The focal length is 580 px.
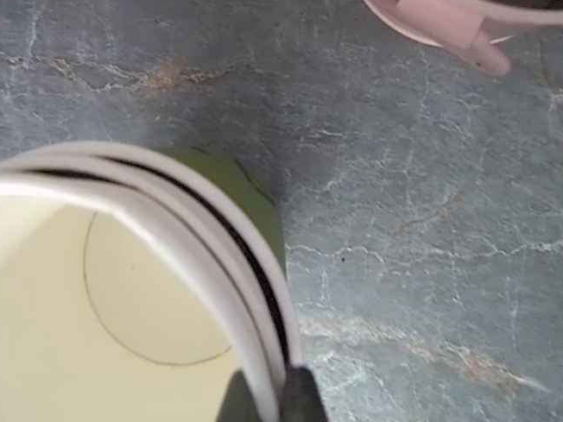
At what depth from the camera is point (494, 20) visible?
116 millimetres

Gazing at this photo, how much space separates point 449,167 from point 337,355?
8.3 cm

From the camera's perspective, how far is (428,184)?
9.13 inches

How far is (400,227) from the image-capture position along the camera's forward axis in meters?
0.237

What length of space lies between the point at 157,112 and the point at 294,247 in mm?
77

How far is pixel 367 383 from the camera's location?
25.1cm

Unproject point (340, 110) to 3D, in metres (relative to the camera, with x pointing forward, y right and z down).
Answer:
(0.230, 0.024, -0.038)

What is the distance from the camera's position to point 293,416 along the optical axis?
0.093 m

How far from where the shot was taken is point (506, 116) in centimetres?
22.3

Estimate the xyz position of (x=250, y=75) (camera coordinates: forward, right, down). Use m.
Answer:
(0.232, -0.012, -0.053)

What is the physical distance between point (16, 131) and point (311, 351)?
153mm

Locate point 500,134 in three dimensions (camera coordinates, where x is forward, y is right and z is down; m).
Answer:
(0.225, 0.084, -0.029)

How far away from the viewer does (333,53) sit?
226mm

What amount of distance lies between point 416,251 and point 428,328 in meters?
0.028

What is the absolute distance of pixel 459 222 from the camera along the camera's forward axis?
233mm

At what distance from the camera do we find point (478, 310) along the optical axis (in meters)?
0.239

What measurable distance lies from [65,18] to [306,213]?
0.423 ft
